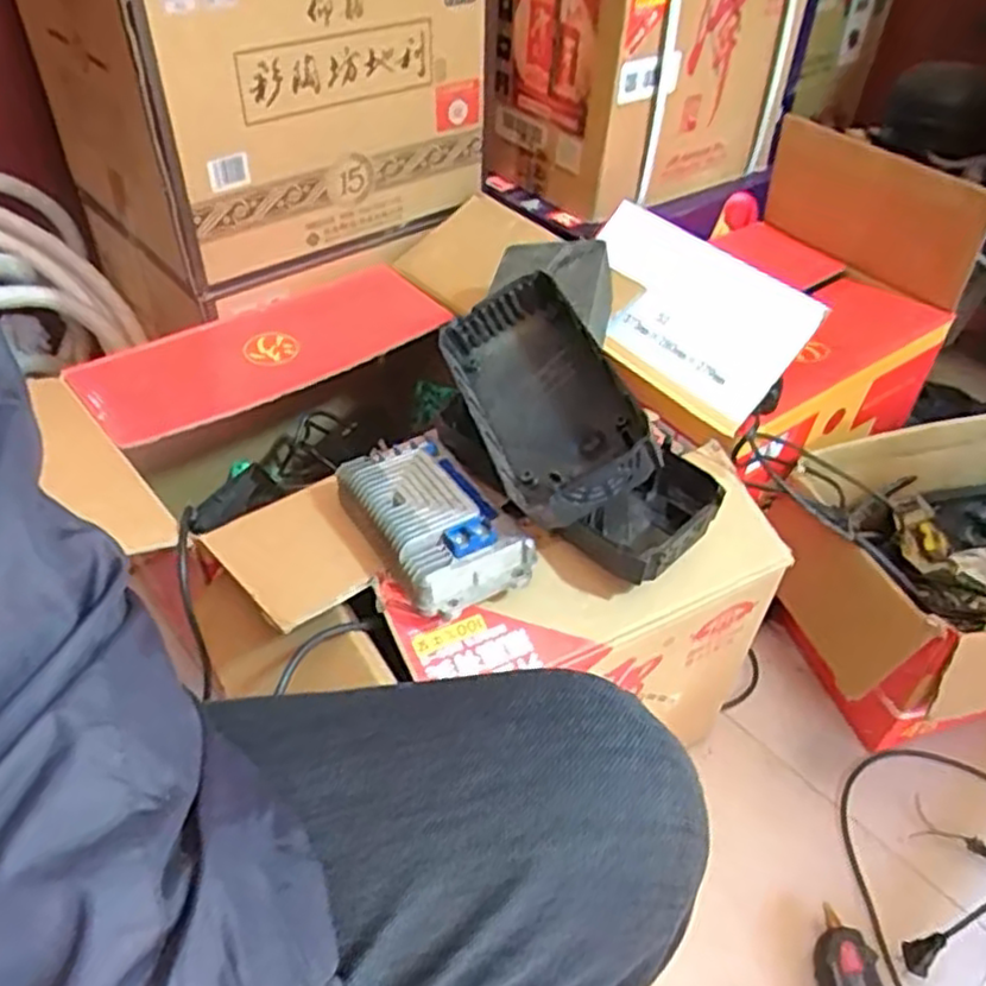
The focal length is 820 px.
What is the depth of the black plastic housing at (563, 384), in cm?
62.4
